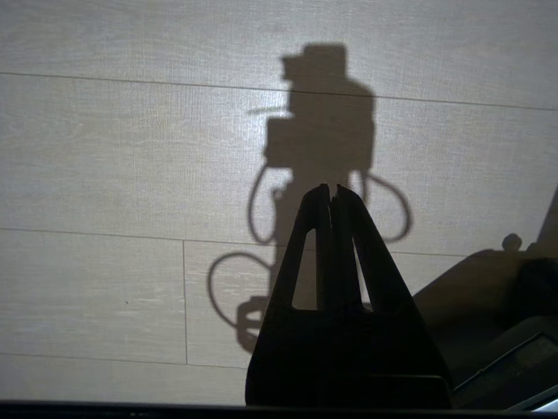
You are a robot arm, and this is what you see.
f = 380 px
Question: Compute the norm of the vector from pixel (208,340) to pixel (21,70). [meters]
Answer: Just about 0.421m.

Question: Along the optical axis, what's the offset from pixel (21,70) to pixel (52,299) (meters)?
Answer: Close to 0.082m.

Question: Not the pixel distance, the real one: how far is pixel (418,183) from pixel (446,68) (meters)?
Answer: They're about 0.139m apart.

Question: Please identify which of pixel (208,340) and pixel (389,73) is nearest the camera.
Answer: It looks like pixel (389,73) is nearer.

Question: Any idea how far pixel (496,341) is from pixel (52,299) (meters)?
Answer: Looks like 0.565m.

